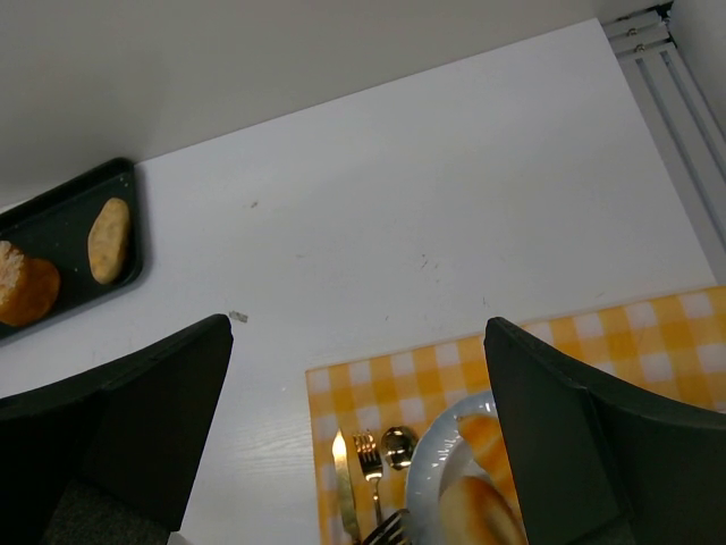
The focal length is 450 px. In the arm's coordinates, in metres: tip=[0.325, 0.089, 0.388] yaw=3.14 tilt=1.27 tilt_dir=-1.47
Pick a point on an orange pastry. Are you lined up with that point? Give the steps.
Orange pastry: at (480, 430)
Spot straight below the gripper: (470, 406)
Gap right in the picture ≈ 0.010 m
Gap up in the picture ≈ -0.023 m
Picture right, in the arm's axes = (cos(yaw), sin(yaw)) = (cos(3.14), sin(3.14)) = (-1.000, 0.002)
Picture up, in the arm's axes = (-sin(yaw), cos(yaw)) = (-0.002, -1.000)
Move = gap right × picture right + gap up × picture up = 0.010 × (-1.000, 0.002) + (-0.023) × (-0.002, -1.000) = (-0.010, 0.023) m
Goal = tip + move = (0.325, 0.089) + (-0.010, 0.023) = (0.315, 0.112) m
Length of the move = √((-0.010)² + 0.023²) = 0.025 m
Lined up (within 0.02 m)? 0.025 ≥ 0.02, so no
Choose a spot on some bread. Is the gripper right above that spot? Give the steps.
Bread: at (478, 517)
Spot straight below the gripper: (470, 406)
Gap right in the picture ≈ 0.004 m
Gap up in the picture ≈ -0.094 m
Picture right, in the arm's axes = (cos(yaw), sin(yaw)) = (cos(3.14), sin(3.14)) = (-1.000, 0.002)
Picture up, in the arm's axes = (-sin(yaw), cos(yaw)) = (-0.002, -1.000)
Move = gap right × picture right + gap up × picture up = 0.004 × (-1.000, 0.002) + (-0.094) × (-0.002, -1.000) = (-0.004, 0.094) m
Goal = tip + move = (0.325, 0.089) + (-0.004, 0.094) = (0.321, 0.183) m
Length of the move = √((-0.004)² + 0.094²) = 0.094 m
Lined up (within 0.02 m)? 0.094 ≥ 0.02, so no
